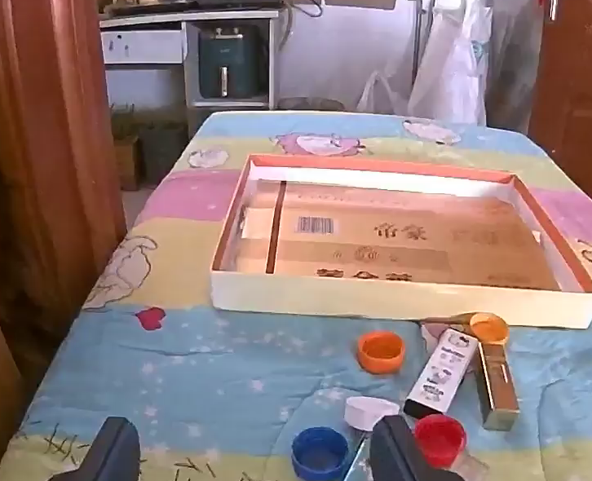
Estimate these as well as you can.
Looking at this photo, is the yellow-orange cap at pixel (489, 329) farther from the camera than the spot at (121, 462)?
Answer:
Yes
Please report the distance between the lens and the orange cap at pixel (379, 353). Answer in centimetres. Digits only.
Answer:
32.2
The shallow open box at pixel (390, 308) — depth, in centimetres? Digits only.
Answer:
34.8
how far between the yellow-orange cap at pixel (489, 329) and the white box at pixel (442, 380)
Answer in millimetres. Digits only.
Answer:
68
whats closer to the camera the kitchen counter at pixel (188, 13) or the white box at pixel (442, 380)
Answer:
white box
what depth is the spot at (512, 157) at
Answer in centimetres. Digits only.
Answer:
68.8
